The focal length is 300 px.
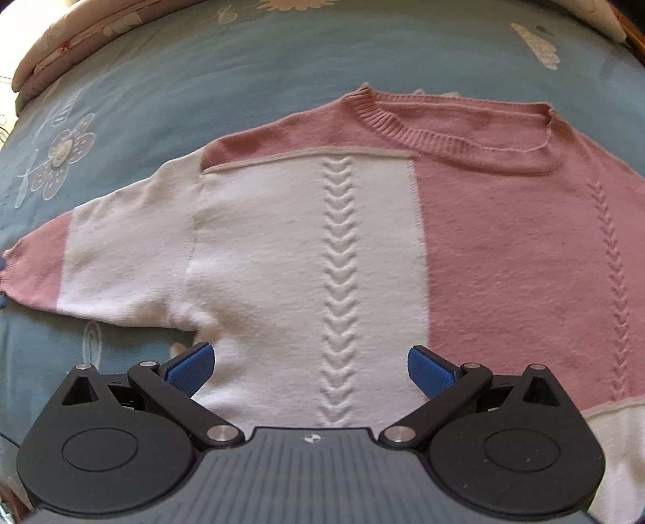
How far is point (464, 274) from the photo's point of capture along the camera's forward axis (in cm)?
17.2

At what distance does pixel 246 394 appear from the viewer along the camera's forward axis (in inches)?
7.05

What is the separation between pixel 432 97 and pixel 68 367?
43.0 cm

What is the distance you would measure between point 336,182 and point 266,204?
0.053 meters

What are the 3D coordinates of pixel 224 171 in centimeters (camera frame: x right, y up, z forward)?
(-7.1, 8.5, 22.6)

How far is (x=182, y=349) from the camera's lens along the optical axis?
0.652ft

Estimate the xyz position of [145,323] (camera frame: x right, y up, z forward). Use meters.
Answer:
(-0.128, -0.036, 0.204)

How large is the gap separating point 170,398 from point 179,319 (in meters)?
0.136

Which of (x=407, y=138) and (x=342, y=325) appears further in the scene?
(x=407, y=138)

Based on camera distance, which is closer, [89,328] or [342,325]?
[342,325]

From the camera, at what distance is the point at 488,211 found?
180 millimetres

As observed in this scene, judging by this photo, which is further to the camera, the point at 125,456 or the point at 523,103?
the point at 523,103

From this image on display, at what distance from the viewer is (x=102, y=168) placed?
0.916ft

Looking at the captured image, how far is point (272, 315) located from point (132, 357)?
125mm

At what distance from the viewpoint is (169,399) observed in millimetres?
68

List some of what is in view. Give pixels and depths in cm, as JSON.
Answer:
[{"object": "blue bedspread", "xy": [202, 73], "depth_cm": 29.9}]

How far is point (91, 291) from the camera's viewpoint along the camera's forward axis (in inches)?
8.77

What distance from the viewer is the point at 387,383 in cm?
16.6
